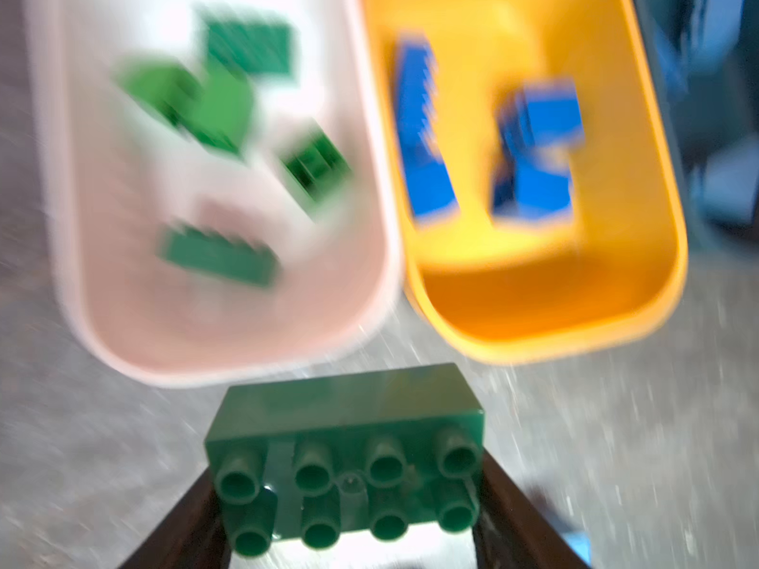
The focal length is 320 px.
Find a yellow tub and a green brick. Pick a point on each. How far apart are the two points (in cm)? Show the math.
Yellow tub: pixel (525, 292), depth ≈ 23.8 cm
Green brick: pixel (317, 462), depth ≈ 6.3 cm
Difference in the image plane ≈ 13.7 cm
Depth difference = 23.8 − 6.3 = 17.5 cm
Distance = √(difference in the image plane² + depth difference²) = √(13.7² + 17.5²) = 22.2 cm
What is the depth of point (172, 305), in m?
0.213
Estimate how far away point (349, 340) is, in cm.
16.3
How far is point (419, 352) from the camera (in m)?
0.232
